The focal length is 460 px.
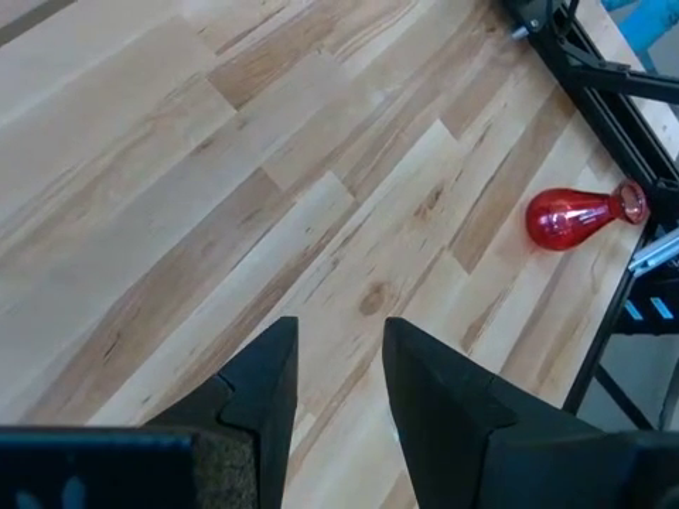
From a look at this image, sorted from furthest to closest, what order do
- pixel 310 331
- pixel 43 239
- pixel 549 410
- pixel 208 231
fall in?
pixel 310 331 > pixel 208 231 > pixel 43 239 > pixel 549 410

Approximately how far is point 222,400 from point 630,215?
0.493 meters

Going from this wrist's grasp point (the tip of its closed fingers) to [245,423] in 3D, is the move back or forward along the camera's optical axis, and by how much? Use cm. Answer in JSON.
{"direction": "back", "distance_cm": 5.2}

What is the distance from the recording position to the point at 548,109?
1.914 ft

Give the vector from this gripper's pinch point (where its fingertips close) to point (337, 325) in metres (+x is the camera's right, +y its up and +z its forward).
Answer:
(-0.005, -0.041, 0.280)

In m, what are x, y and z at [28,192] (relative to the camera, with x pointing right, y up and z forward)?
(-0.208, 0.041, 0.290)

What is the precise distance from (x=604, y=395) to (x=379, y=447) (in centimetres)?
192.8

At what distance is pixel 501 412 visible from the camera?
0.065 meters

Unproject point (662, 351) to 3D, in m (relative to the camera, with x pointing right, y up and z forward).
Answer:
(1.487, -0.448, 2.210)

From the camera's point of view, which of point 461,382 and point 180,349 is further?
point 180,349

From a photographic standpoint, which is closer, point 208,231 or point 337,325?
point 208,231

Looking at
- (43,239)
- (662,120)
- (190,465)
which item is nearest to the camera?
(190,465)

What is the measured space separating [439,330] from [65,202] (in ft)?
1.096

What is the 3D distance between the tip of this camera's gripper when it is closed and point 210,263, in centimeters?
25.5

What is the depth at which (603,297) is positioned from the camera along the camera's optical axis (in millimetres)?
577

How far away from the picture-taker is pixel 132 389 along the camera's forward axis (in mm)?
303

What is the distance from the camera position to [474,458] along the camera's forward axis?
6.5 centimetres

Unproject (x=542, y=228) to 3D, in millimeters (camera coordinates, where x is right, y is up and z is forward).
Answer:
(216, 28, 508)

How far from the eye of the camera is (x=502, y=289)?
0.494m

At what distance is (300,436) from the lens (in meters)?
0.358

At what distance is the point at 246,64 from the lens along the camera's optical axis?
1.265 feet

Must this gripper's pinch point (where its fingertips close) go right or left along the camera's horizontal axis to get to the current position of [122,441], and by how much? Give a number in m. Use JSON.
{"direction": "left", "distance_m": 0.018}

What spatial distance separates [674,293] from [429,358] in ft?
2.618

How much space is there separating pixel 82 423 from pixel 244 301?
0.136 metres

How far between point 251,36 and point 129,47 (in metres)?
0.104

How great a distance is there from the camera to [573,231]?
49.3 centimetres

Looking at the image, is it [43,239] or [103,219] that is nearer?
[43,239]
